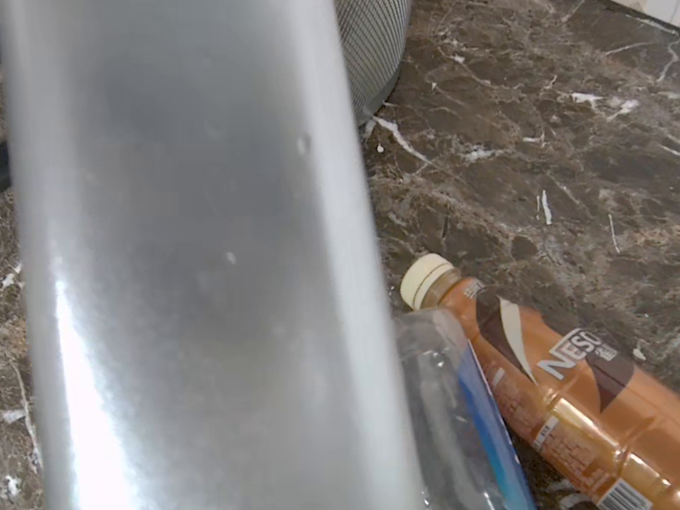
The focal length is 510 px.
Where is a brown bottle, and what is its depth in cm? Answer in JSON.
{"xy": [644, 453], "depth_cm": 20.5}
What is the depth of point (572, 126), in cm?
36.3
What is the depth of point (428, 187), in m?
0.356
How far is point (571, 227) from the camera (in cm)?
32.8
